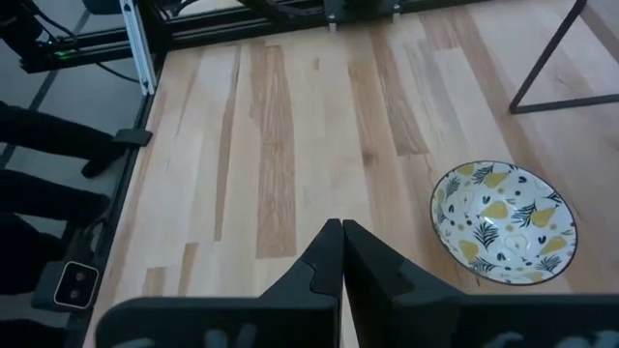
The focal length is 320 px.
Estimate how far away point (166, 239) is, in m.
0.38
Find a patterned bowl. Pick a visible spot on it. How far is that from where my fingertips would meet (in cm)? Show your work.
Where the fingertips would meet: at (341, 229), depth ≈ 10.9 cm
Patterned bowl: at (501, 216), depth ≈ 32.3 cm
Forward = object depth - fingertip depth = 32.3 - 10.9 = 21.4 cm
Right of the fingertips ≈ 18.7 cm
Down from the fingertips ≈ 2.4 cm
Distance = √(forward² + right² + down²) = √(21.4² + 18.7² + 2.4²) = 28.5 cm
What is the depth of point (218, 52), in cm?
56.0
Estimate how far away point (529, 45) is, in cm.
46.1
